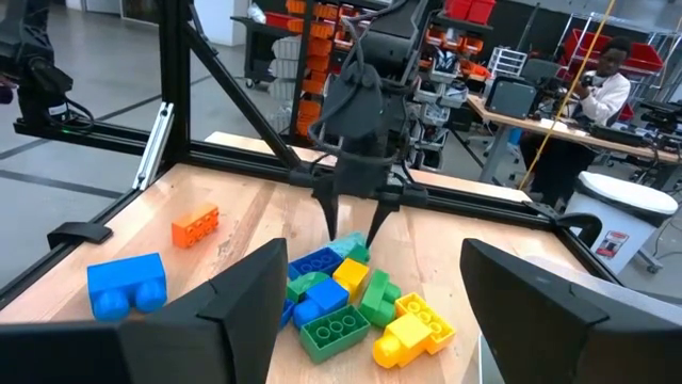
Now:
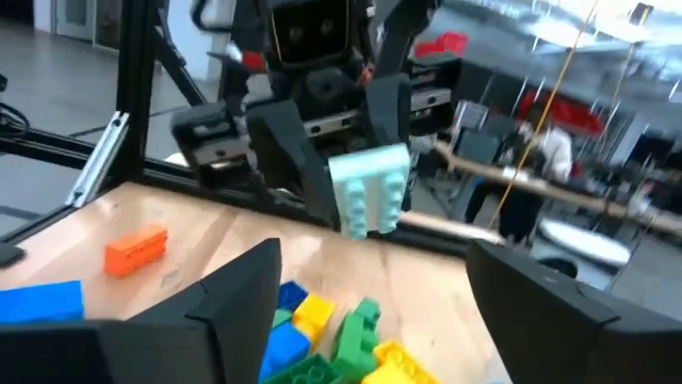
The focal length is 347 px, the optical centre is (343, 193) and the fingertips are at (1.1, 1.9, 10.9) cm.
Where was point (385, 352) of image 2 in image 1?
[405, 303]
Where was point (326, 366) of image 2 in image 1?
[357, 315]
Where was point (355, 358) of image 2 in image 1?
[380, 309]
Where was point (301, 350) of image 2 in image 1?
[339, 300]
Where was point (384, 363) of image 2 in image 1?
[404, 312]
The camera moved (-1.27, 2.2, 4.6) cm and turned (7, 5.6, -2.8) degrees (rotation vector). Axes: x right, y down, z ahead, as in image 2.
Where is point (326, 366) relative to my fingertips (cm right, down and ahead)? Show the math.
Match in image 1: (357, 315)
Lens distortion: small
With the camera's turn undone = (357, 315) rotated by (-7, -5.6, 2.8) degrees = (315, 365)
Parallax in x = 315 − 326 = -11 px
Pixels from centre = 315 − 343 = -28 px
Depth = (focal length × move right − pixels from centre × move ahead) ÷ parallax = (347 × (-1.27) − (-28) × 4.6) ÷ (-11) = (-440.69 − (-128.8)) ÷ (-11) = -311.89 ÷ (-11) = 28.4 cm
Right of the camera = (x − centre x) × depth ÷ focal length = (326 − 343) × 28.4 ÷ 347 = -1.4 cm
Down from the camera = (y − centre y) × depth ÷ focal length = (366 − 193) × 28.4 ÷ 347 = 14.2 cm
From the fingertips = (right, down, depth) − fingertips = (-1.4, 14.2, 28.4) − (1.1, 1.9, 10.9) = (-2.5, 12.3, 17.5) cm
Between the fingers? no
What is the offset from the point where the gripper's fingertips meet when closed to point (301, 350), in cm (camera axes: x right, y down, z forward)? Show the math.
Match in image 1: (339, 300)
Lens distortion: small
With the camera's turn undone = (339, 300) rotated by (-7, -5.6, 2.8) degrees = (297, 348)
Parallax in x = 297 − 301 = -4 px, too small to triangulate
Depth by eye ≈ 28.4 cm
Right of the camera = (x − centre x) × depth ÷ focal length = (301 − 343) × 28.4 ÷ 347 = -3.4 cm
Down from the camera = (y − centre y) × depth ÷ focal length = (350 − 193) × 28.4 ÷ 347 = 12.8 cm
From the fingertips = (right, down, depth) − fingertips = (-3.4, 12.8, 28.4) − (1.1, 1.9, 10.9) = (-4.5, 10.9, 17.5) cm
Between the fingers? no
